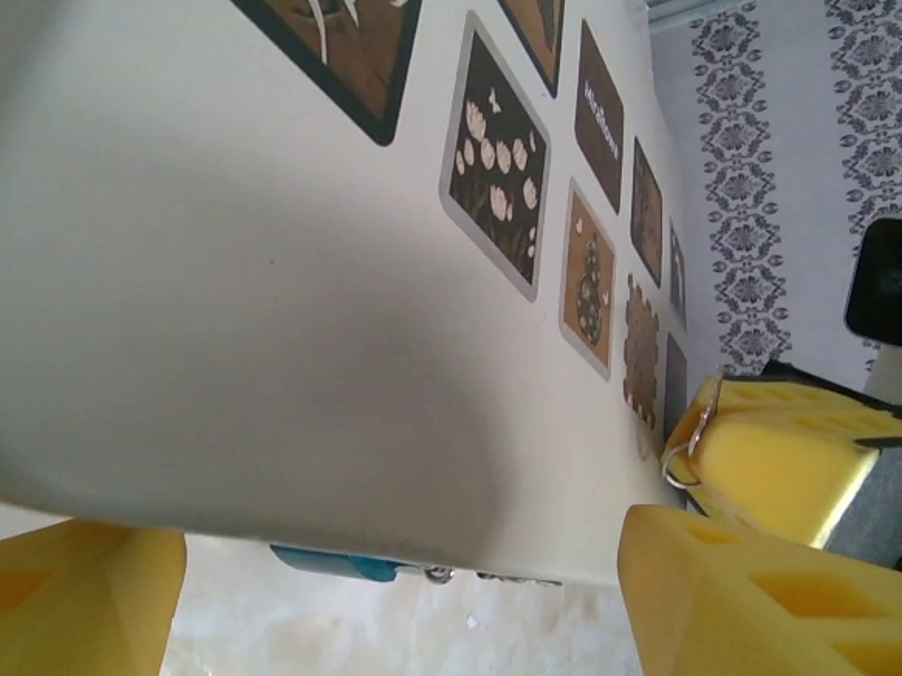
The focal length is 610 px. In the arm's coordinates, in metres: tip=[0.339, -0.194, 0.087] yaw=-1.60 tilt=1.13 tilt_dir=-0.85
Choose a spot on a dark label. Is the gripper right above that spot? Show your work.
Dark label: pixel (596, 119)
Spot straight below the gripper: (401, 533)
Offset right in the picture ≈ 0.070 m
Offset up in the picture ≈ 0.098 m
Picture right, in the arm's axes = (cos(yaw), sin(yaw)) = (cos(-1.60), sin(-1.60)) = (-0.029, -1.000)
Picture up, in the arm's axes = (-sin(yaw), cos(yaw)) = (1.000, -0.029)
Move = offset right * picture right + offset up * picture up = 0.070 * (-0.029, -1.000) + 0.098 * (1.000, -0.029) = (0.096, -0.073) m
Goal = tip + move = (0.339, -0.194) + (0.096, -0.073) = (0.435, -0.267) m
Distance to move = sqrt(0.096^2 + (-0.073)^2) = 0.121 m
Lined up (within 0.02 m)? 0.121 >= 0.02, so no
